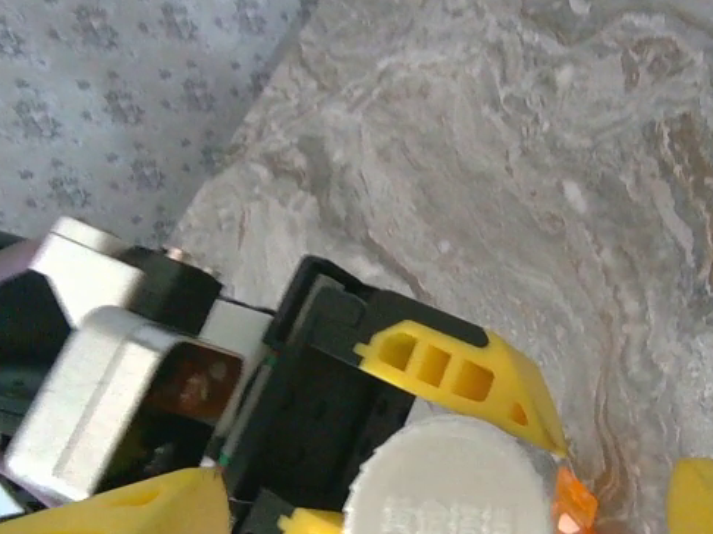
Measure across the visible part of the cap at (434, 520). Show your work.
Actual size ≈ 4.0 cm
Edge pixels: (345, 520), (550, 520)
Size in the image = 550 - 345 = 205 px
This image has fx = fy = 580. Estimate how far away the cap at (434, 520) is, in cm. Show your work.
Distance = focal length * actual size / size in the image = 580 * 4.0 / 205 = 11.3 cm
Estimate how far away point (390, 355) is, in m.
0.175
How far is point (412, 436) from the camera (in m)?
0.114
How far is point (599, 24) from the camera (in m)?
0.469
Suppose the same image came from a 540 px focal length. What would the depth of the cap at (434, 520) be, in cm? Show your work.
Distance = focal length * actual size / size in the image = 540 * 4.0 / 205 = 10.5 cm
